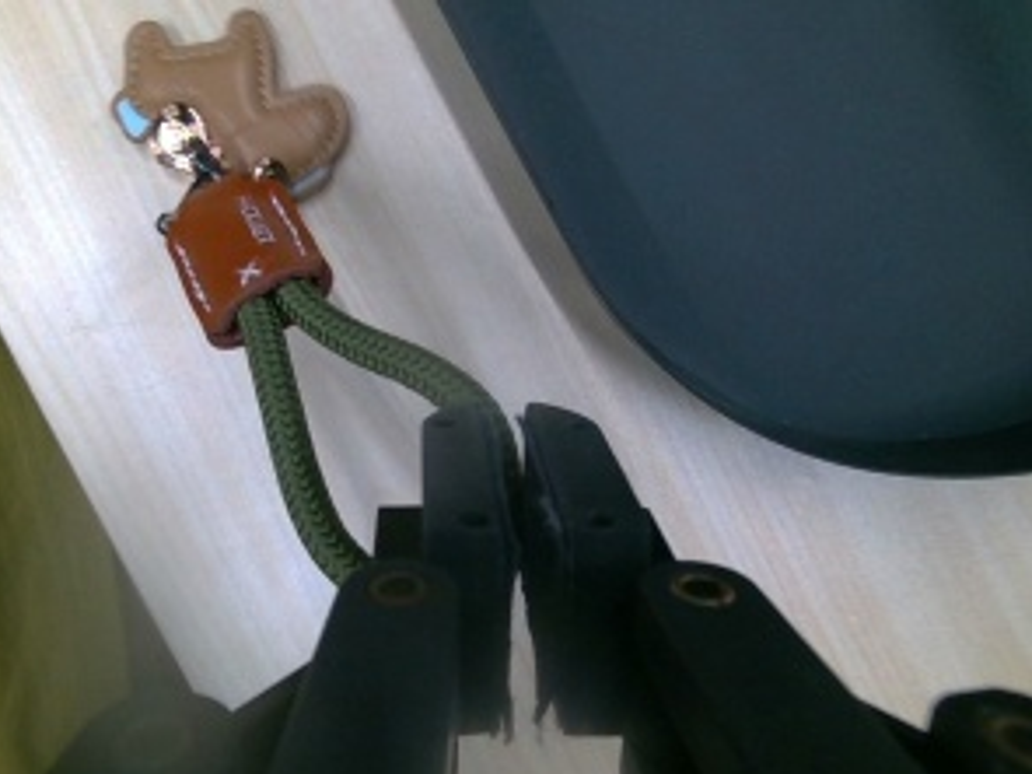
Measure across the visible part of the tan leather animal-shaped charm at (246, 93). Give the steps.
True size ≈ 5.6 cm
Edges: (126, 53), (349, 128)
Apparent size = √((349 - 126)² + (128 - 53)²) = 235 px
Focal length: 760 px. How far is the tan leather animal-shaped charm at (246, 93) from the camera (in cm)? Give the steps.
Depth = focal length × true size / apparent size = 760 × 5.6 / 235 = 18.1 cm
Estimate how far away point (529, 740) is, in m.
0.19
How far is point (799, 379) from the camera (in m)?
0.17
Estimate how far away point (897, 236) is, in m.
0.16
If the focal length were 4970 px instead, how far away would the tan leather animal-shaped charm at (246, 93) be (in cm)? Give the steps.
Depth = focal length × true size / apparent size = 4970 × 5.6 / 235 = 118.4 cm
